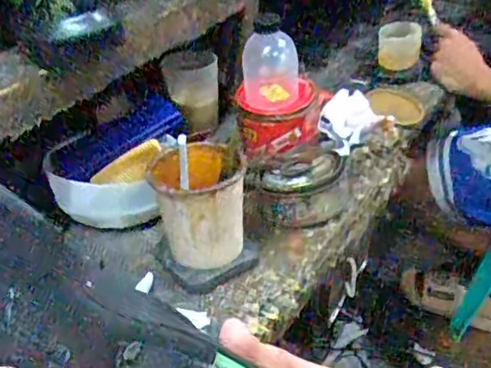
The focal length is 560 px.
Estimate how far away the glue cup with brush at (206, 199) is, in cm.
53.8
